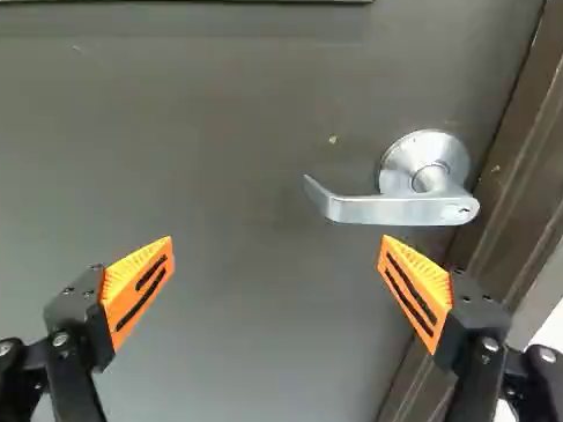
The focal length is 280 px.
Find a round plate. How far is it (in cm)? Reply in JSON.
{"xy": [426, 147], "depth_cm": 26.1}
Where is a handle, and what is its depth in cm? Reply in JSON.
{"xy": [423, 170], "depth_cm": 26.4}
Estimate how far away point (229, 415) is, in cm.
48.5
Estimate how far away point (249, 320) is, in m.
0.369
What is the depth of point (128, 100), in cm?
25.8
